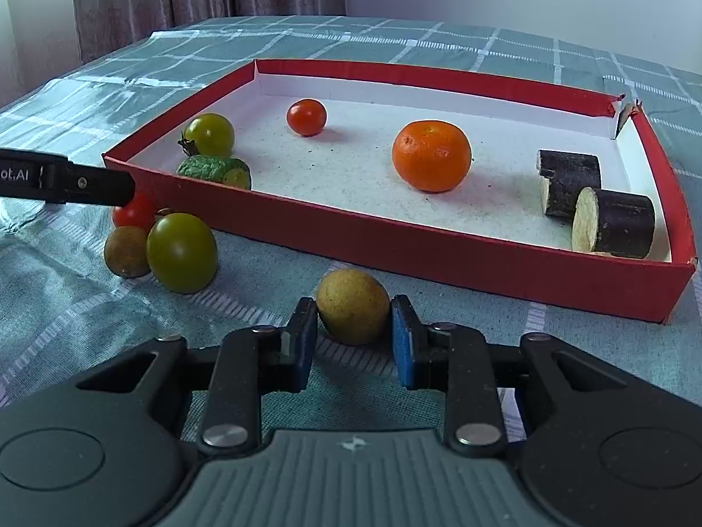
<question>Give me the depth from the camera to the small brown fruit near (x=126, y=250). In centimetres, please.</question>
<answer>Approximately 18.6 cm</answer>
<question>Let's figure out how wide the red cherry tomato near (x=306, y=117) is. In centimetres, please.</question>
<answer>Approximately 2.8 cm</answer>
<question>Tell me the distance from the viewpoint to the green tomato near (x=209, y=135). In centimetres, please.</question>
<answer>Approximately 26.3 cm</answer>
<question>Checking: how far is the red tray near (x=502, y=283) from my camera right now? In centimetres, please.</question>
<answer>Approximately 16.9 cm</answer>
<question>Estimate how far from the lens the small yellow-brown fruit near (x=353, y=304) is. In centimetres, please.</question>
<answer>Approximately 13.5 cm</answer>
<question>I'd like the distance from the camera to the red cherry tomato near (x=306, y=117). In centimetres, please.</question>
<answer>Approximately 29.2 cm</answer>
